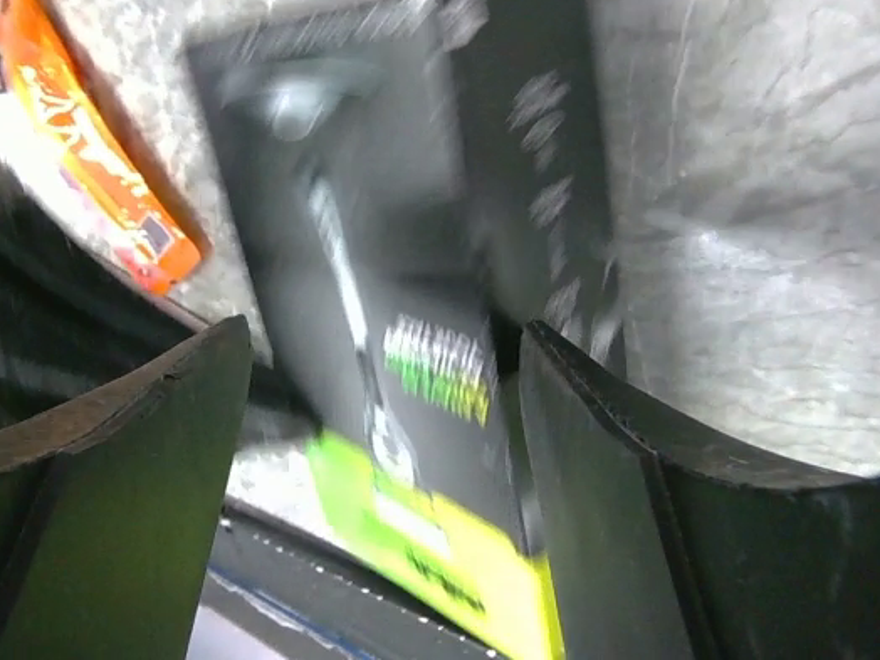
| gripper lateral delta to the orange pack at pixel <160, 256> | Left by 4.7 in. |
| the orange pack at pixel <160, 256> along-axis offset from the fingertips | 5.2 in. |
